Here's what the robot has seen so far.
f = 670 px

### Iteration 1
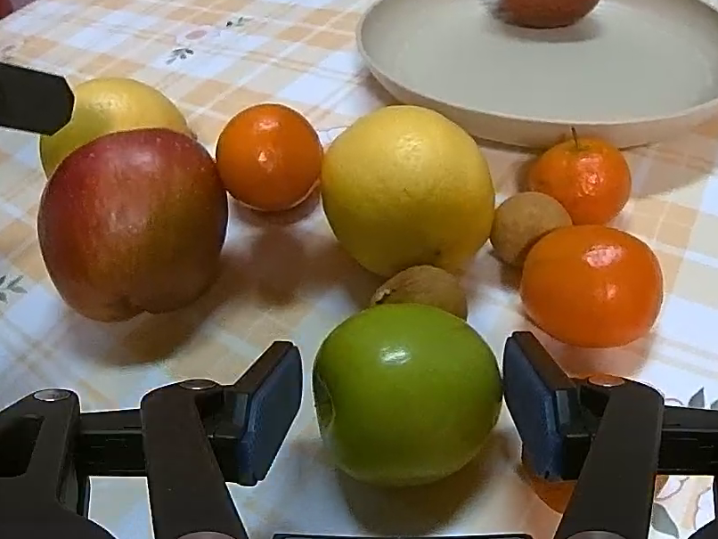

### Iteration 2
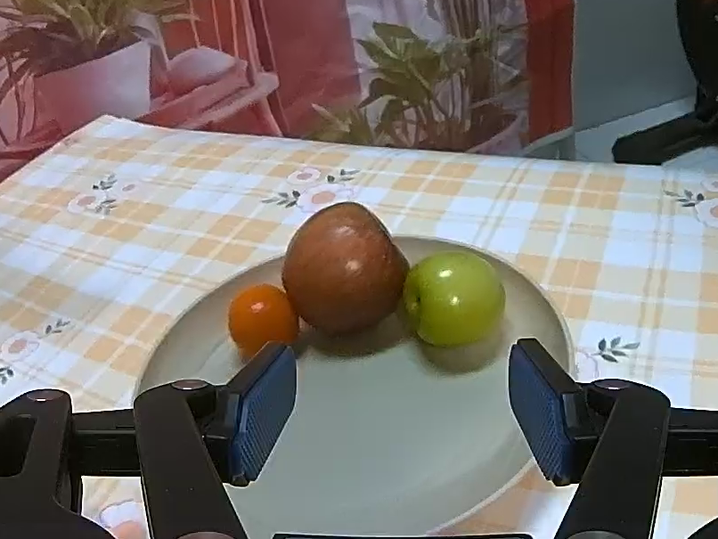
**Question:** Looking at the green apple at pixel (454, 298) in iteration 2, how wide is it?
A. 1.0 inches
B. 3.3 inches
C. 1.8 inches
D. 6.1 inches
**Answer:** C. 1.8 inches

